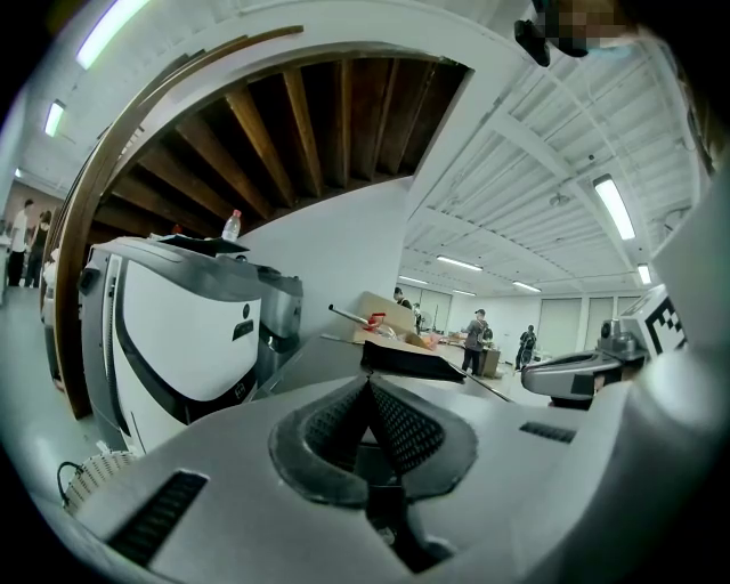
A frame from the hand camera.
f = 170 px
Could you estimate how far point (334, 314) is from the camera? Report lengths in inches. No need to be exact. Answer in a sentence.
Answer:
Measured from the camera, point (334, 314) is 64 inches away.
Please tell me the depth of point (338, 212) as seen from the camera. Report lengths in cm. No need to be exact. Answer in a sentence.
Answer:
Measured from the camera, point (338, 212) is 160 centimetres away.
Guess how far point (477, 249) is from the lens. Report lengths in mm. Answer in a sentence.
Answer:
The camera sees point (477, 249) at a depth of 3125 millimetres.
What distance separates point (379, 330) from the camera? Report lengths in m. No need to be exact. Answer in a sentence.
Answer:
Point (379, 330) is at a depth of 1.04 metres.
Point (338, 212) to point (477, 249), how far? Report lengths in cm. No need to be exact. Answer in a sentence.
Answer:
The distance of point (338, 212) from point (477, 249) is about 297 centimetres.
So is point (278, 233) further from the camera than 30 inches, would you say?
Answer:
Yes.
